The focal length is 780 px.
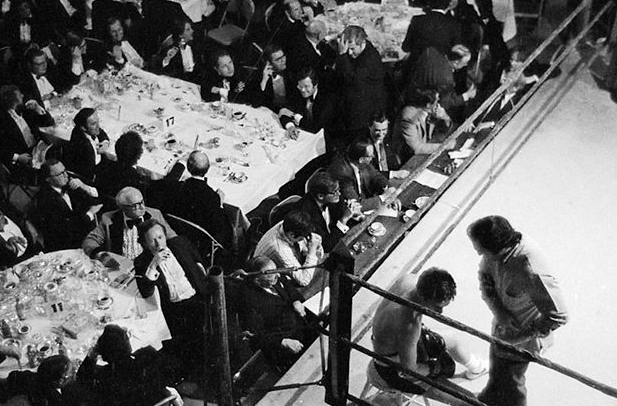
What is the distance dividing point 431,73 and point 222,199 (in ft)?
7.81

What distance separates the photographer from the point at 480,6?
27.4ft

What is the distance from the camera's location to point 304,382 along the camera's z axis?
4.31 m

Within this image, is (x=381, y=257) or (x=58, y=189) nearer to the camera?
(x=381, y=257)

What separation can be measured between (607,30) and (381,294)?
210 inches

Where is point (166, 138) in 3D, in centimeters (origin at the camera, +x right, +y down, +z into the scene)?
(-117, -53, 634)

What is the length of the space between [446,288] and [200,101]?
384 centimetres

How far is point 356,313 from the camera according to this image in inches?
184

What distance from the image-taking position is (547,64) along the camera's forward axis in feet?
26.4

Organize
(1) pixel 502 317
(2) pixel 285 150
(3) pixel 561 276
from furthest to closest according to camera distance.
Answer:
(2) pixel 285 150
(3) pixel 561 276
(1) pixel 502 317

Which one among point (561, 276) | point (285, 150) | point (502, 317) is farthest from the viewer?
point (285, 150)

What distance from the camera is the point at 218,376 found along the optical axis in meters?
4.06

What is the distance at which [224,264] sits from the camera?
5.68m

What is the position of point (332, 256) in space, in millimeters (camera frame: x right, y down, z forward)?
(106, 239, 3508)

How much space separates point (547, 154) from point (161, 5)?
4.26 metres

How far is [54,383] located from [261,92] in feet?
11.7

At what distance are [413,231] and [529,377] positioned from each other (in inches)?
50.9

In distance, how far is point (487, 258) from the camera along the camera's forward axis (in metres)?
3.79

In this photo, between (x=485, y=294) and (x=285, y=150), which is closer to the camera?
(x=485, y=294)

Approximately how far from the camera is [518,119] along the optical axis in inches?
253

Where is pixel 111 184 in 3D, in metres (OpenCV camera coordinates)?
(-1.51, -0.14, 5.91)

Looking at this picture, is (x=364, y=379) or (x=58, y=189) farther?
(x=58, y=189)

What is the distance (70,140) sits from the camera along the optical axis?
6.21 m
